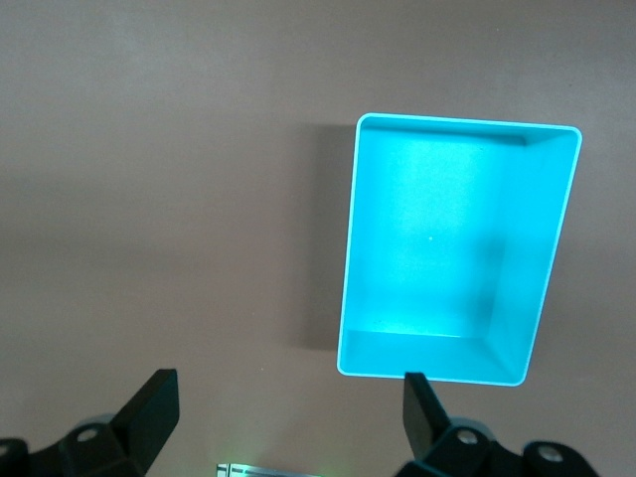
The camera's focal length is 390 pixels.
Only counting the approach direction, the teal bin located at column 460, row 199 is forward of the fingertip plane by 37.1 centimeters.
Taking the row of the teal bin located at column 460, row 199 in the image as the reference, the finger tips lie below it.
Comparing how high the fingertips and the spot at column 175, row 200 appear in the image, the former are lower.
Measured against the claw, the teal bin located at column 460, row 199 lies right.
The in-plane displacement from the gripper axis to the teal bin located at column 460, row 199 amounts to 20.6 centimeters right and 7.3 centimeters up.
